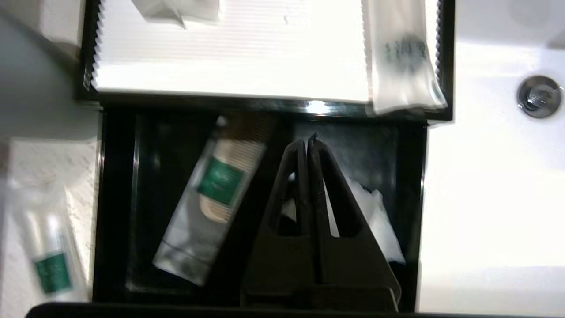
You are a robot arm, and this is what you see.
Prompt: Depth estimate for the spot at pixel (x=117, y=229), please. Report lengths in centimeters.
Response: 19.7

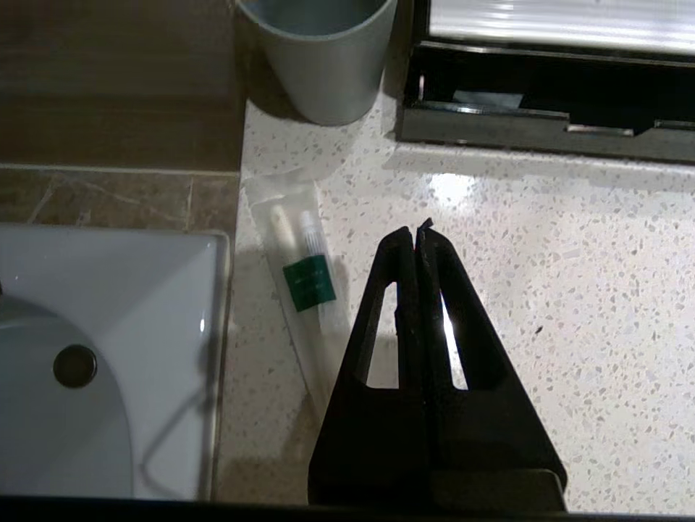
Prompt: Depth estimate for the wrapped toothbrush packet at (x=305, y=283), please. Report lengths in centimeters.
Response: 27.7

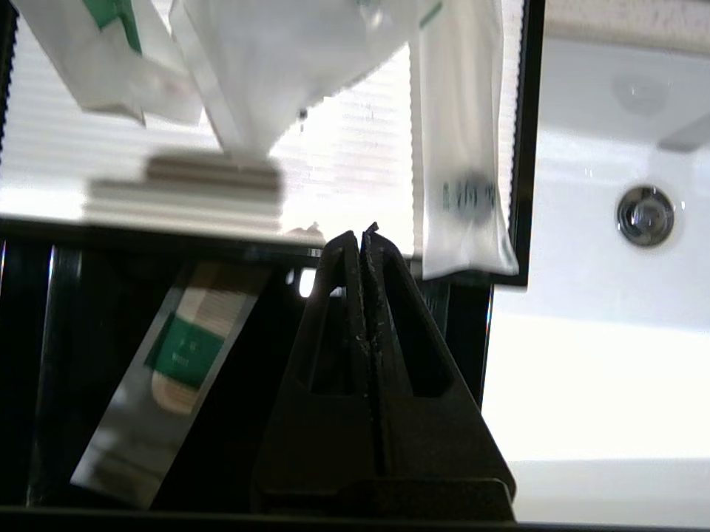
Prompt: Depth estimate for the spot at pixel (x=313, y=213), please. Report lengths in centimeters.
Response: 18.6

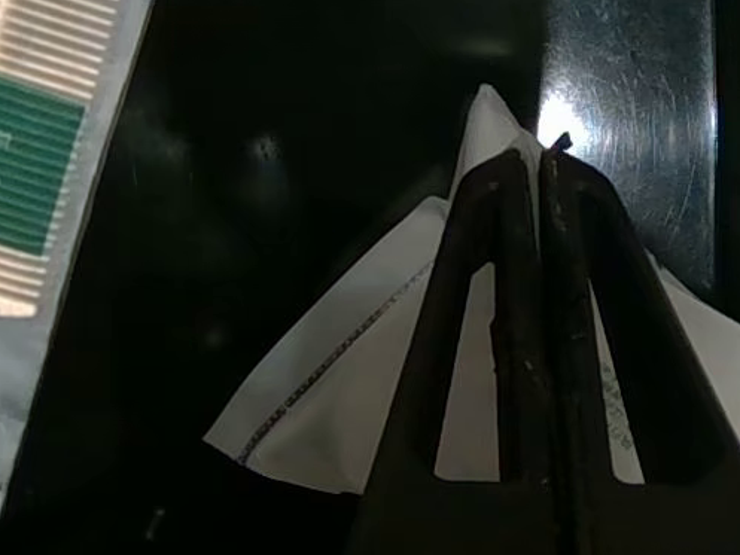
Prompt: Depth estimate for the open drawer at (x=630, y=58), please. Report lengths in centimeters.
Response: 16.3

